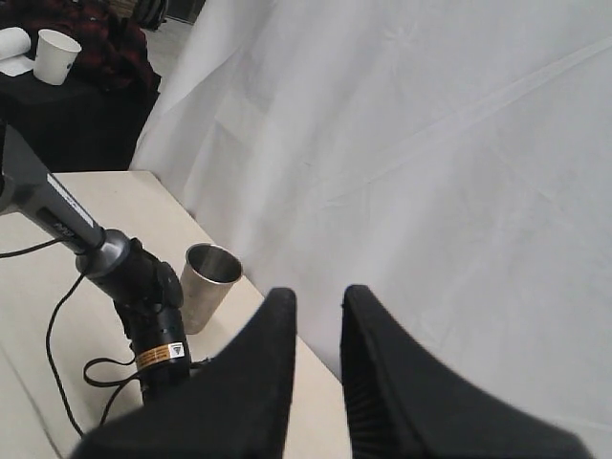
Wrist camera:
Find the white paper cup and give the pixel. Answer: (x=55, y=55)
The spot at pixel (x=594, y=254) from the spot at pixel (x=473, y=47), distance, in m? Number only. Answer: 0.316
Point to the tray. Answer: not in this picture
